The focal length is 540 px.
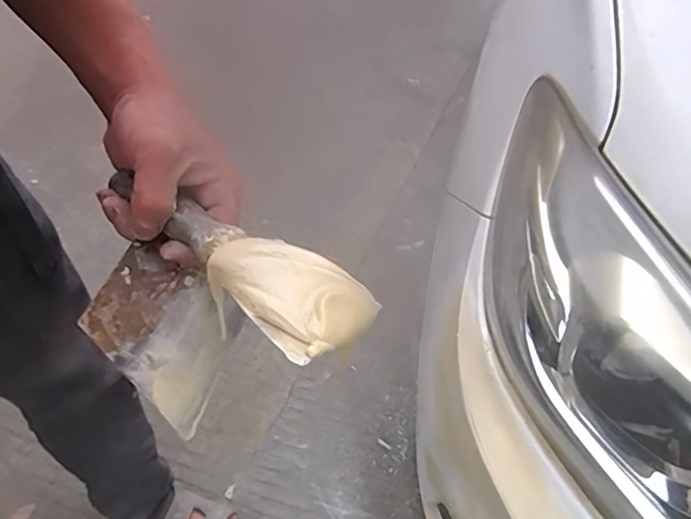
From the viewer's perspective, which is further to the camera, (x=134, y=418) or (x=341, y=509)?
(x=341, y=509)

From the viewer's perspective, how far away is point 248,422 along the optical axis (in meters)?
1.078

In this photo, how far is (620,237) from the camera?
34.8 centimetres

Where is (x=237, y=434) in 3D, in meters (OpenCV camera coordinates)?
(-0.206, 0.336, 1.058)

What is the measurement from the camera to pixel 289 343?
0.941 feet

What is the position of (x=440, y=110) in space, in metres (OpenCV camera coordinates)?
(0.369, -0.574, 2.081)

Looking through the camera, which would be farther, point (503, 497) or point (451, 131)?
point (451, 131)

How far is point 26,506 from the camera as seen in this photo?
969 millimetres

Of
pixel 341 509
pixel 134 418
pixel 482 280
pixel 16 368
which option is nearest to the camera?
pixel 482 280

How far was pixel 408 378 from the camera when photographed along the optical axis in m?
1.155

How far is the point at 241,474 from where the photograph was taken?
3.284 feet

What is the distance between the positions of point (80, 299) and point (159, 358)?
0.381m

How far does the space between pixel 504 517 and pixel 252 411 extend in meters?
0.764

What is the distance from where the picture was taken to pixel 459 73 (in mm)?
2198

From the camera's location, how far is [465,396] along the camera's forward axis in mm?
443

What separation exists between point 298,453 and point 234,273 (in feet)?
2.632

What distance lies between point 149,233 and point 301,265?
10.0 cm

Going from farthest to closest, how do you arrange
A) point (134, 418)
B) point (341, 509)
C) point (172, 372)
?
point (341, 509) → point (134, 418) → point (172, 372)

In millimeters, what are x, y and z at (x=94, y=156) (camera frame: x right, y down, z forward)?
(-779, -321, 1747)

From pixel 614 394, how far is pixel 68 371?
22.74 inches

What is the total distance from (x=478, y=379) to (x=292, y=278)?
21.0cm

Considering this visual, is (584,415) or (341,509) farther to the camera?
(341,509)

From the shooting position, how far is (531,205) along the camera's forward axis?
44.8 cm
